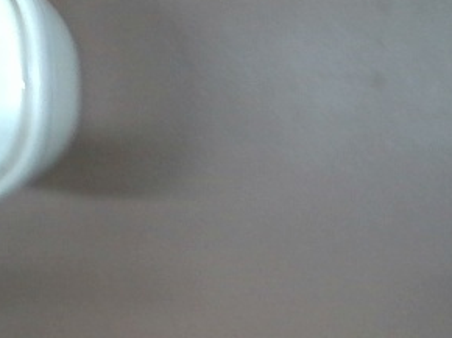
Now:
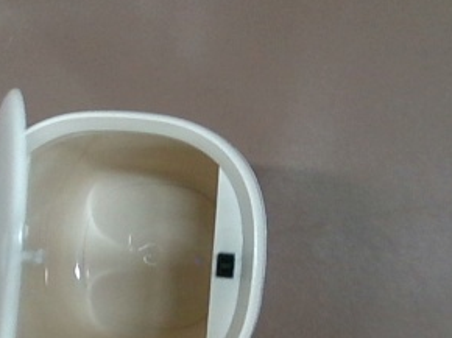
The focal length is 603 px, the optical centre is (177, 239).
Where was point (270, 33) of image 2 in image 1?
out of view
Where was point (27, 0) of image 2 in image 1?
out of view
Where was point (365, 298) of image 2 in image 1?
[194, 99]
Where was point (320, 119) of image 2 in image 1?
out of view
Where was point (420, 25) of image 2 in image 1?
out of view
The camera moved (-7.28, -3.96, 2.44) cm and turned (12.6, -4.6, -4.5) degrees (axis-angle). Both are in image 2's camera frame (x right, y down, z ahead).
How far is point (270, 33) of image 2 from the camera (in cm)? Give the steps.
In image 1: out of view, so can't triangulate
Depth ≈ 39.9 cm
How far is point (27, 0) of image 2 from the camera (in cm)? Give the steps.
In image 1: out of view, so can't triangulate
Depth ≈ 42.0 cm
